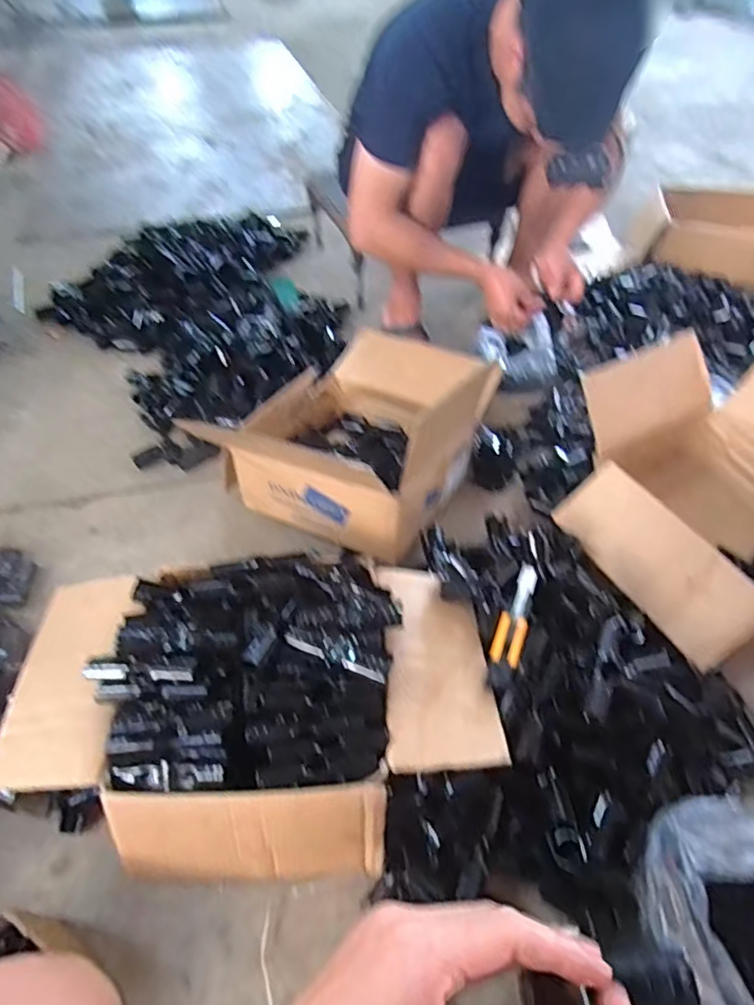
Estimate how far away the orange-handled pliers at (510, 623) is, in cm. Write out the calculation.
Edge pixels: (526, 564), (499, 664)
Physical span across the view ~ 13.9 cm
Apparent span = sqrt((526 - 499)**2 + (664 - 564)**2) = 104 px
Focal length ~ 570 px
Depth = focal length * physical span / apparent span = 570 * 13.9 / 104 = 76.2 cm
